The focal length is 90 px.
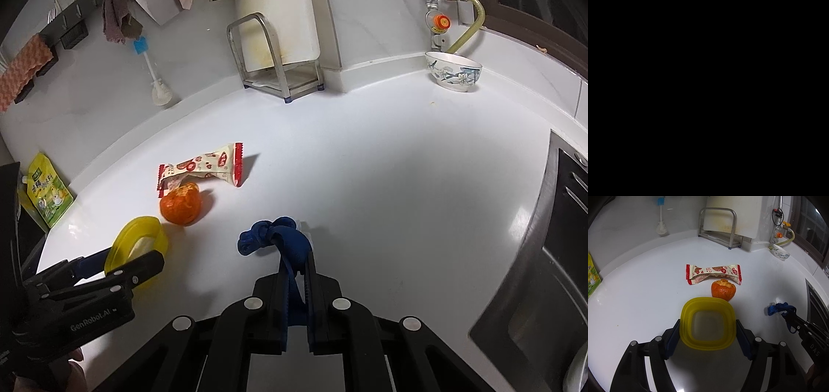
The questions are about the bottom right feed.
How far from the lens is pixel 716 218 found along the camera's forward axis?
28.5 cm

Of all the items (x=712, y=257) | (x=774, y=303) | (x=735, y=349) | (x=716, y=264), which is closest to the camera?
(x=735, y=349)

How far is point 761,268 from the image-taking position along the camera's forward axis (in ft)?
0.851

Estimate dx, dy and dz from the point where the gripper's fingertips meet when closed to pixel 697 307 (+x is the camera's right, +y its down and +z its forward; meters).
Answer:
(-0.016, -0.019, 0.007)

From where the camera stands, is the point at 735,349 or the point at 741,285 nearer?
the point at 735,349

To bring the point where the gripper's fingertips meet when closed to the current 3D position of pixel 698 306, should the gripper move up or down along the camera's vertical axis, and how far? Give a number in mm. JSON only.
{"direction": "up", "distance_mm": 22}

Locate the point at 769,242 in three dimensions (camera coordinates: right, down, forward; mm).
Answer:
(413, -368, 438)

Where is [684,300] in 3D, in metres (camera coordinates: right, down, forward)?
(-0.043, 0.007, 0.160)

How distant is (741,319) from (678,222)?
451mm

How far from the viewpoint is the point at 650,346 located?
0.059m

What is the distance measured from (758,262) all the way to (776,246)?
0.282 meters

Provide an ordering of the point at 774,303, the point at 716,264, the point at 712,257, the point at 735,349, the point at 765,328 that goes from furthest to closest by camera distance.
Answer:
the point at 712,257
the point at 716,264
the point at 774,303
the point at 765,328
the point at 735,349

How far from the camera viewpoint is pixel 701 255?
0.881 ft

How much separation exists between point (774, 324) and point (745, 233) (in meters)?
0.292

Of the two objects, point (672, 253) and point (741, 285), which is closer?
point (741, 285)

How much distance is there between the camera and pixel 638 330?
0.114 meters

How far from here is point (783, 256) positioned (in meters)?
0.328

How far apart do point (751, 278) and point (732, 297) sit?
0.348 feet

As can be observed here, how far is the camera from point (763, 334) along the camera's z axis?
129mm

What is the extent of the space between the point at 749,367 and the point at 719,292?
0.127 m

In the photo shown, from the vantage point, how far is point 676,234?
343 millimetres

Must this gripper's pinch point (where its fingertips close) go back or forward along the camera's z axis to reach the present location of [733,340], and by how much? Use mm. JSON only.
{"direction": "back", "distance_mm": 26}

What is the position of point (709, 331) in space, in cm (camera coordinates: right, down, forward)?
(0.2, 5.0, 13.0)

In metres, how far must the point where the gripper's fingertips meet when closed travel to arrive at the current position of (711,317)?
0.015

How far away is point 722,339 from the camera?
0.117m

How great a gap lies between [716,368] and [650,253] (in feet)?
1.325
